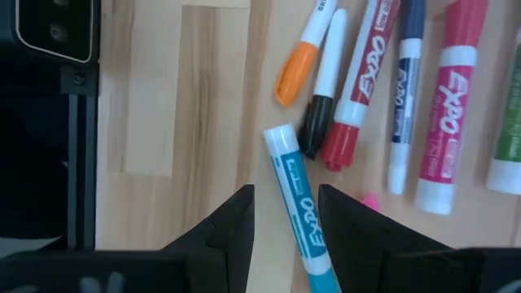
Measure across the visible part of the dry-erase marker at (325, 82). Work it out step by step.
Physical span ≈ 1.2 cm
Opposite edges: (316, 80), (336, 86)
Span in the image = √((336 - 316)² + (86 - 80)²) = 21 px
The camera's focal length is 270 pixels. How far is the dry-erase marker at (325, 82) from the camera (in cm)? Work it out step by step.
Distance from the camera = focal length × physical span / span in the image = 270 × 1.2 / 21 = 15.4 cm
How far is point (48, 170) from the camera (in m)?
0.186
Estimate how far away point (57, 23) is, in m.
0.139
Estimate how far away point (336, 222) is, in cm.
8.5
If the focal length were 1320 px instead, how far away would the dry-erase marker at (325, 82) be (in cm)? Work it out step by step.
Distance from the camera = focal length × physical span / span in the image = 1320 × 1.2 / 21 = 75.4 cm
